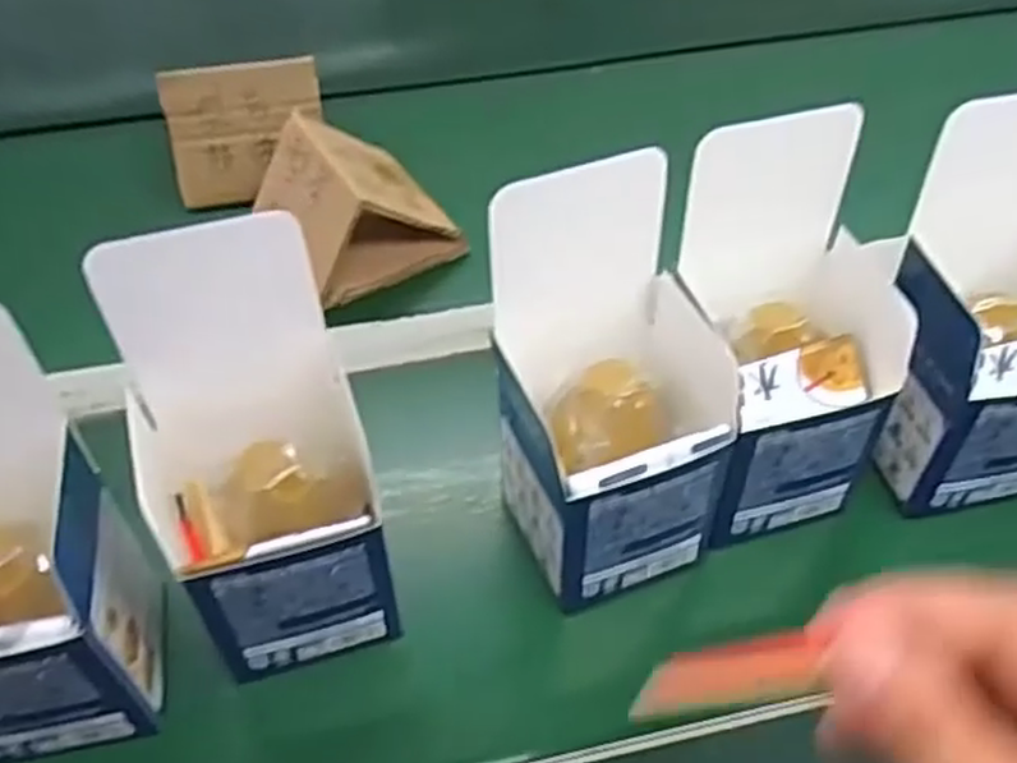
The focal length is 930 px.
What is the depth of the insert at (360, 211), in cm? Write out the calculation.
Edges: (292, 114), (407, 280)
Real span ≈ 12.9 cm
Span in pixels = sqrt((407 - 292)^2 + (280 - 114)^2) = 202 px
Depth = focal length * real span / span in pixels = 930 * 12.9 / 202 = 59.4 cm
